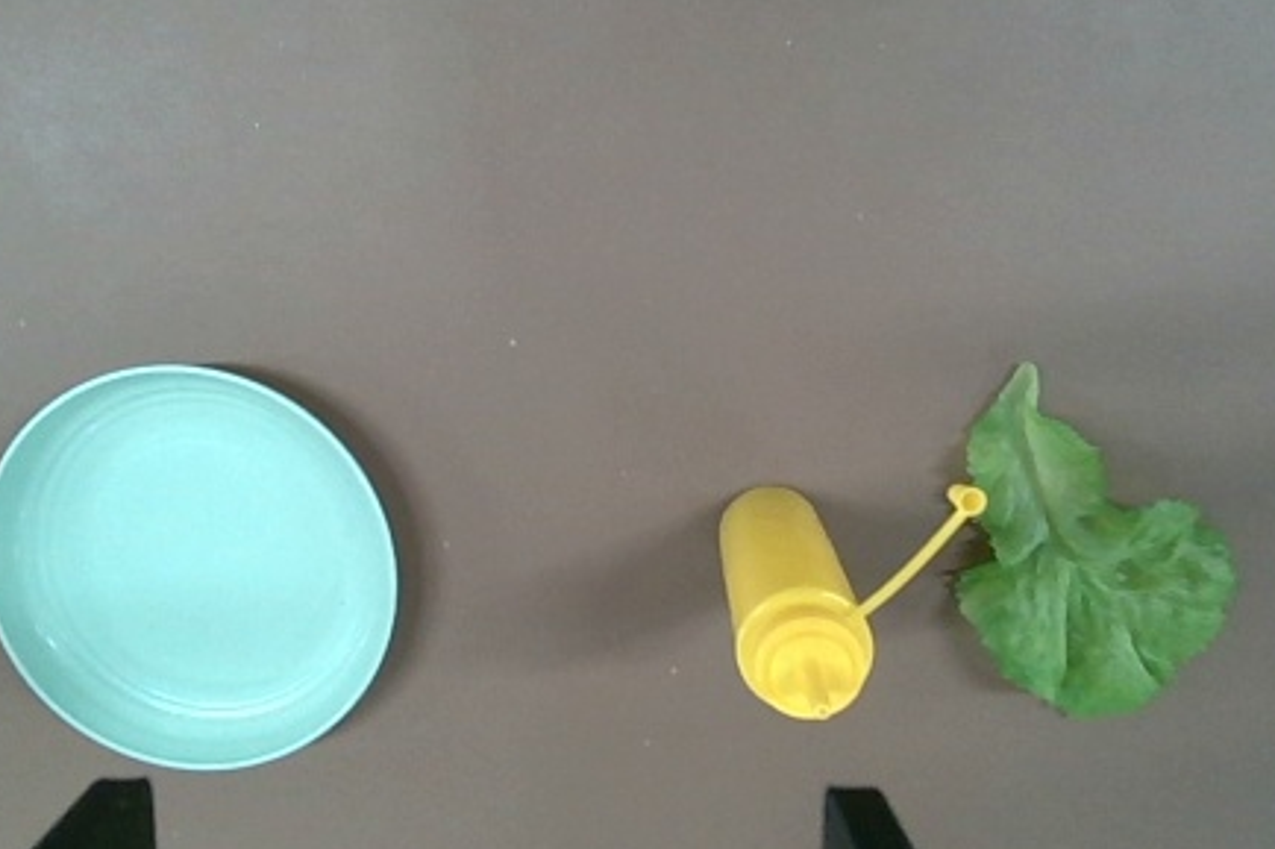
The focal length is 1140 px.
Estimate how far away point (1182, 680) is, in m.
0.536
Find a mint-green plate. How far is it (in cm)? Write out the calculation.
Pixel: (186, 542)
Edge pixels: (188, 368), (188, 768)
Apparent span = 768 - 368 = 400 px
Physical span ≈ 19.6 cm
Depth = focal length × physical span / apparent span = 1140 × 19.6 / 400 = 55.9 cm
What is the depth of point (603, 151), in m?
0.502
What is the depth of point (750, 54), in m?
0.490
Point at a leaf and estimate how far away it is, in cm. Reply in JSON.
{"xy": [1100, 597], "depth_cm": 52.0}
